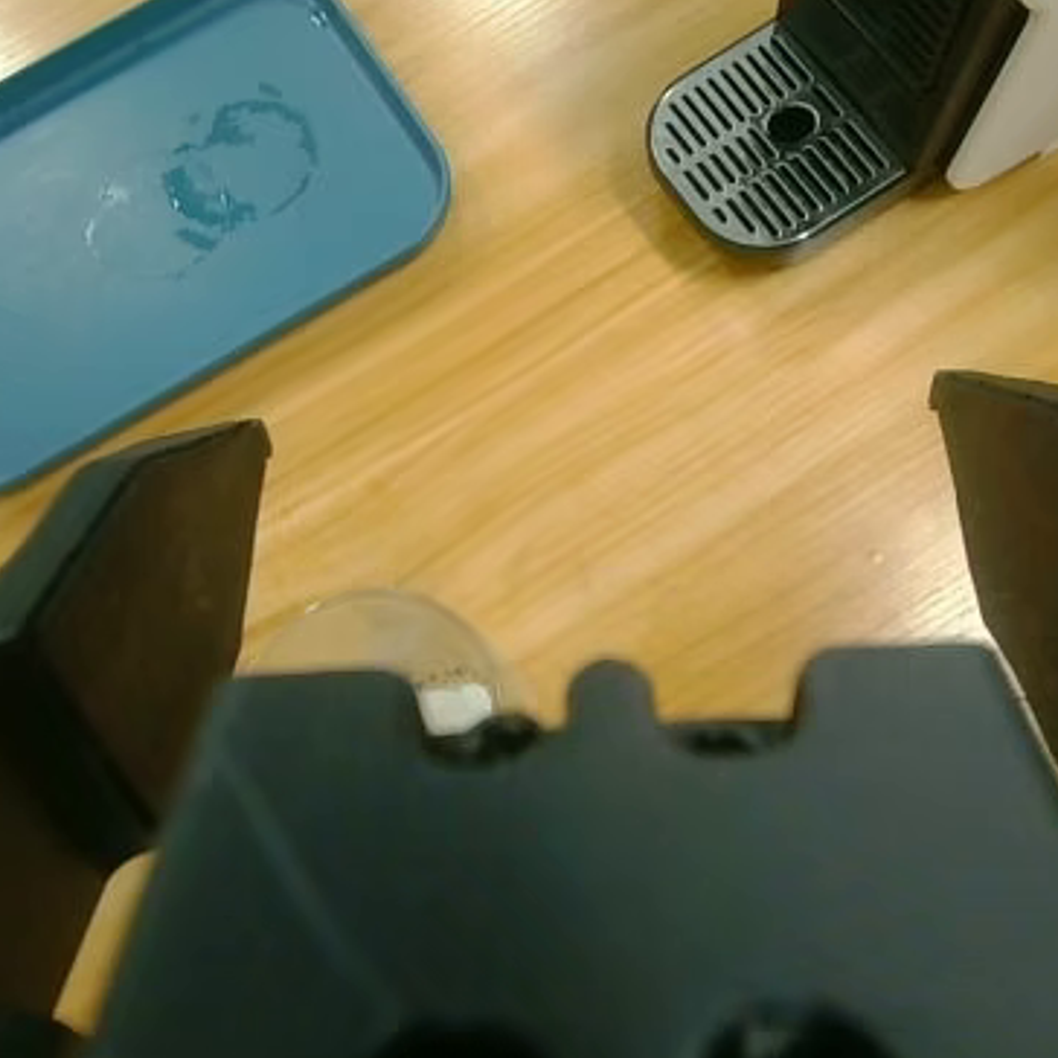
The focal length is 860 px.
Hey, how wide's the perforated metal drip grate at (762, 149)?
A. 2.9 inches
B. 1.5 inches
A
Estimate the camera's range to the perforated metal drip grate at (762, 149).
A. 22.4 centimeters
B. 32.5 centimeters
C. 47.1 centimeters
B
